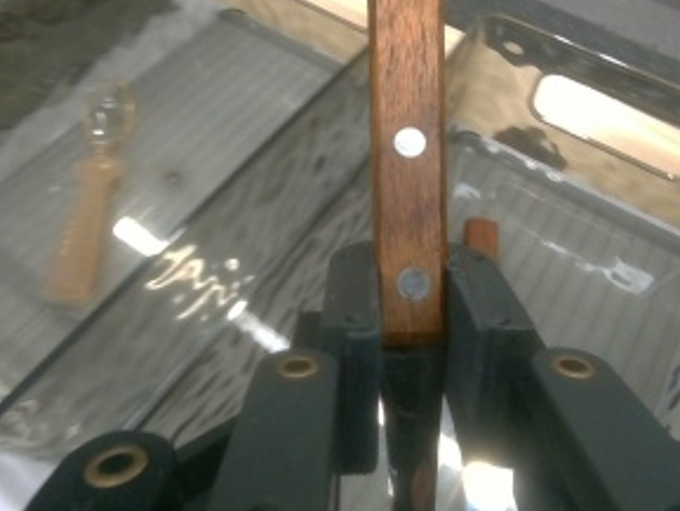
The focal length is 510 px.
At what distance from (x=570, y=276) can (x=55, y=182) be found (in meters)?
0.28

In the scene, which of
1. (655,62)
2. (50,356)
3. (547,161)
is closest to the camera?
(50,356)

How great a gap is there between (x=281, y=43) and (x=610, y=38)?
4.836 ft

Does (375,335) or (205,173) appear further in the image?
(205,173)

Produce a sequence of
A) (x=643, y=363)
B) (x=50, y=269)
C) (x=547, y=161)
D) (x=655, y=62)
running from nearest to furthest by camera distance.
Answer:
1. (x=643, y=363)
2. (x=50, y=269)
3. (x=547, y=161)
4. (x=655, y=62)

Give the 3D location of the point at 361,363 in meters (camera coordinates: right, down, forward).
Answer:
(0.003, 0.016, 0.074)

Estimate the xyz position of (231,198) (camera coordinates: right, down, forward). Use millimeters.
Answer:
(-40, -21, 193)

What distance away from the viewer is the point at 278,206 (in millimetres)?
228

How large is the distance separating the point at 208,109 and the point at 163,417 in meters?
0.18

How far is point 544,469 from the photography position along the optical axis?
67mm

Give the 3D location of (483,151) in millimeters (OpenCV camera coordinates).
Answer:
(82, -59, 289)

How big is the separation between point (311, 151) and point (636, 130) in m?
0.15

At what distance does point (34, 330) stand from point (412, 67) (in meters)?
0.23

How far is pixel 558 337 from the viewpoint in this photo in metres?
0.24

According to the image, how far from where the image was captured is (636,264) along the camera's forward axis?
0.834ft

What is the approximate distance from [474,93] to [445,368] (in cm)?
21.8

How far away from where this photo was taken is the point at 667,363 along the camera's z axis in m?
0.23

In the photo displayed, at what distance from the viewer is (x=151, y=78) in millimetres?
315

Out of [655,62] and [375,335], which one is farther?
[655,62]

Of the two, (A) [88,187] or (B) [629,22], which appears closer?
(A) [88,187]

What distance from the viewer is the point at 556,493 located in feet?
0.21

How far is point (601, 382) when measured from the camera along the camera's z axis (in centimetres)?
6.6

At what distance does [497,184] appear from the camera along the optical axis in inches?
10.97
